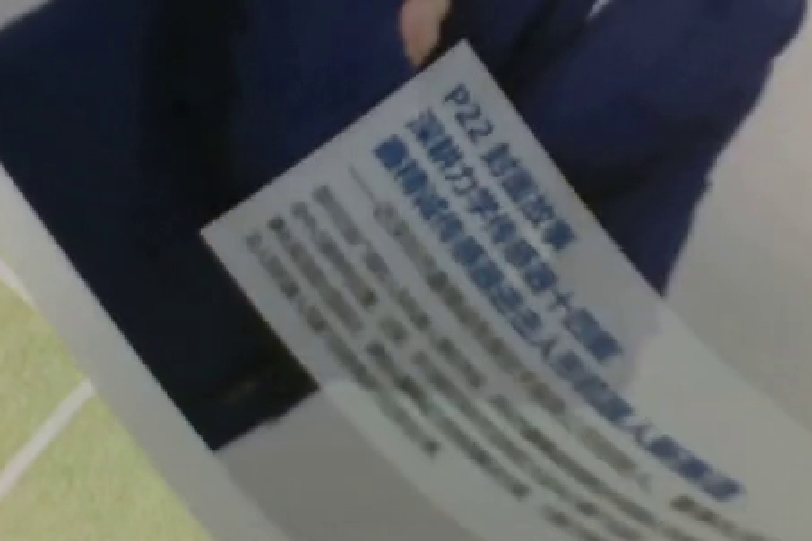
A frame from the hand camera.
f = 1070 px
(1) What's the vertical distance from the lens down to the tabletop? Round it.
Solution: 7 inches.
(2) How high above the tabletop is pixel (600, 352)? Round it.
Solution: 0 inches.
